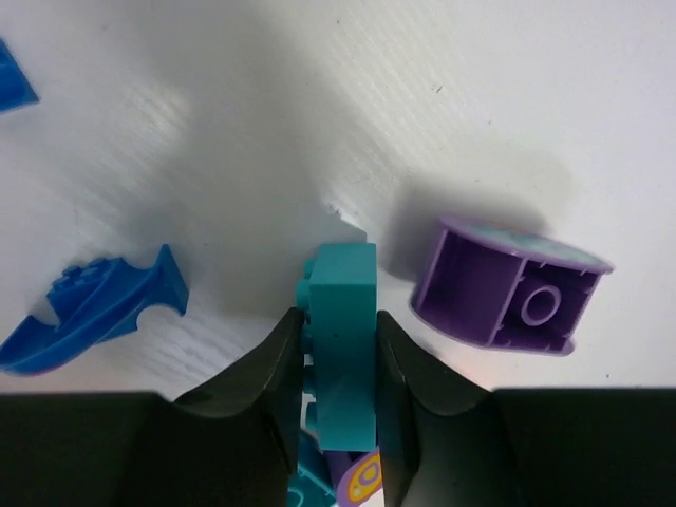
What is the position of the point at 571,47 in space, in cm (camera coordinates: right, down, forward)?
(7.7, -7.2, 13.9)

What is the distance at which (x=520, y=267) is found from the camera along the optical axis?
117mm

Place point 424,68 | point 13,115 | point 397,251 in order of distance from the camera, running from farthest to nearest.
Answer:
1. point 397,251
2. point 424,68
3. point 13,115

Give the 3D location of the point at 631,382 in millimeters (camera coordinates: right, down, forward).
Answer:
(153, 67, 220)

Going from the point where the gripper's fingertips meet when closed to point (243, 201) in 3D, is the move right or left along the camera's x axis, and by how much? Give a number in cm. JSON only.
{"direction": "left", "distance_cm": 2.9}

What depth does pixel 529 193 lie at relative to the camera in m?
0.16

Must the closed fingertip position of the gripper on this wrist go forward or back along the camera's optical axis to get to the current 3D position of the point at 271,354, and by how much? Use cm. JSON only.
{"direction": "back", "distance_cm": 4.8}

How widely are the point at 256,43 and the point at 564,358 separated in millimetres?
188

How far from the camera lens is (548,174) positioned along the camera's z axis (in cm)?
15.6

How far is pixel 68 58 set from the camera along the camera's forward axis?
0.10 meters

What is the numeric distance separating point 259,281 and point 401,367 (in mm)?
66

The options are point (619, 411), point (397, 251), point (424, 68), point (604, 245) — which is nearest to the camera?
point (619, 411)

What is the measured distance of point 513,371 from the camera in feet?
0.63

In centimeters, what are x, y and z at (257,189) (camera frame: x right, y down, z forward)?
(-2.8, -2.1, 12.9)

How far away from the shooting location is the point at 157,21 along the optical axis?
106 mm

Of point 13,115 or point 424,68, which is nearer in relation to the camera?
point 13,115

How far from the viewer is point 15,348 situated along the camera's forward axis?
110mm

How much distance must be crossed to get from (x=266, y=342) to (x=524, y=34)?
0.12 meters

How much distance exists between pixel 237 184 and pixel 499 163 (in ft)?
0.30

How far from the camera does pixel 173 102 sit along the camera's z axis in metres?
0.11

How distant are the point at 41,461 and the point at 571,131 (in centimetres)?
17.2

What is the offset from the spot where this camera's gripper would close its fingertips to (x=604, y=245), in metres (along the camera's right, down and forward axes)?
(0.114, -0.027, 0.028)

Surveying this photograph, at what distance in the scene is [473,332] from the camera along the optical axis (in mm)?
127

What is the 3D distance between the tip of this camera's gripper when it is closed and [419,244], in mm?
40

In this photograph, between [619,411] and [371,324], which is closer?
[619,411]

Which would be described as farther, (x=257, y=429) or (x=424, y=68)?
(x=424, y=68)

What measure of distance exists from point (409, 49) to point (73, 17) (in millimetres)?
90
